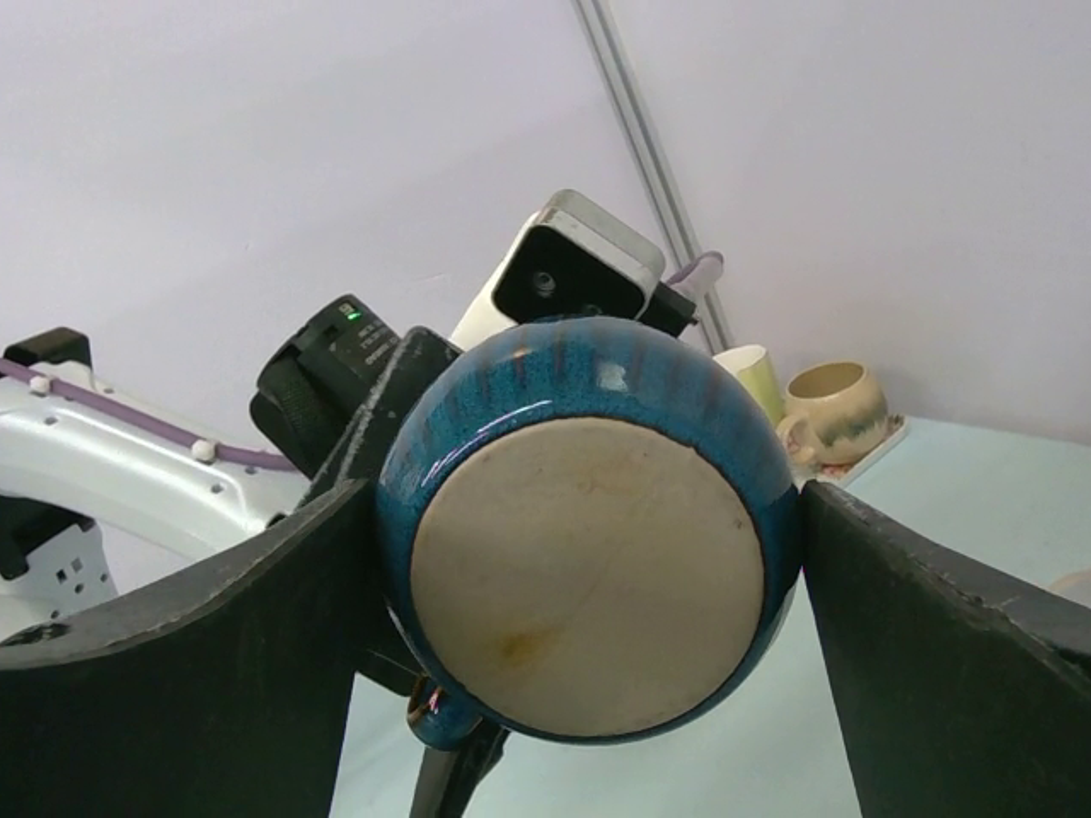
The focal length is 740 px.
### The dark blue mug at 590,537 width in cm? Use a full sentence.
The width across the dark blue mug at 590,537 works out to 7.1 centimeters.

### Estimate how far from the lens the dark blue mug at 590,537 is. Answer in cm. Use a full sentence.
The photo places the dark blue mug at 590,537 at a depth of 12.1 centimeters.

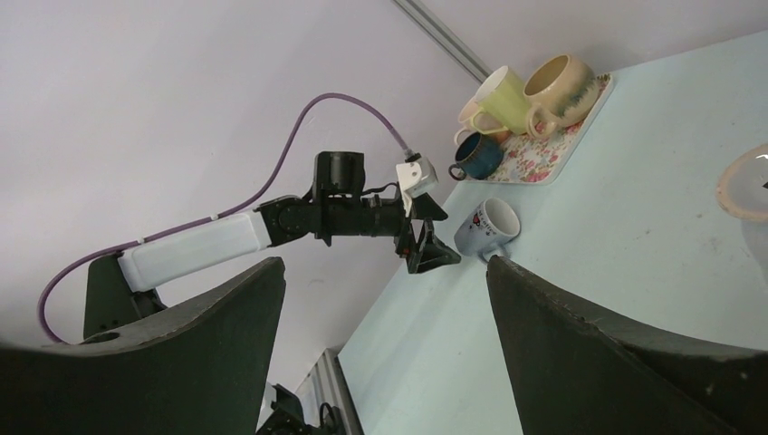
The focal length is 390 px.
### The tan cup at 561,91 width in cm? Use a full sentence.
The width across the tan cup at 561,91 works out to 10.0 centimeters.

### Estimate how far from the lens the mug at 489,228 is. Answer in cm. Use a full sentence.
The photo places the mug at 489,228 at a depth of 57.4 centimeters.

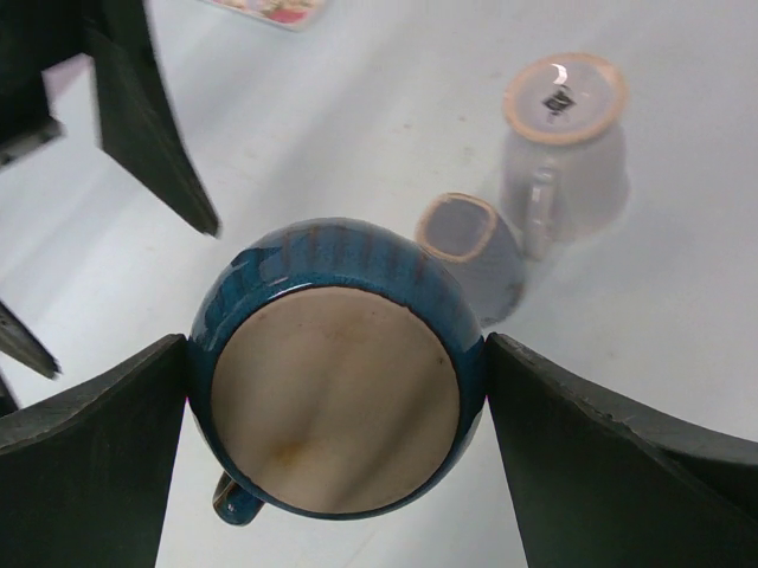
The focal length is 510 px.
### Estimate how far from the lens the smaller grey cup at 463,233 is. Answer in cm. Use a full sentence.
The photo places the smaller grey cup at 463,233 at a depth of 28.8 centimeters.

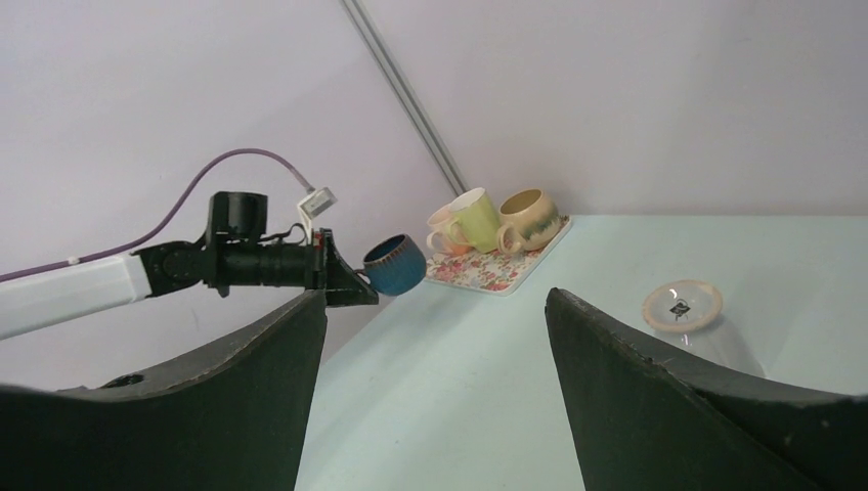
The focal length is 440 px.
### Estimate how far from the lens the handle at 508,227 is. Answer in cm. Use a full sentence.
The photo places the handle at 508,227 at a depth of 76.8 centimeters.

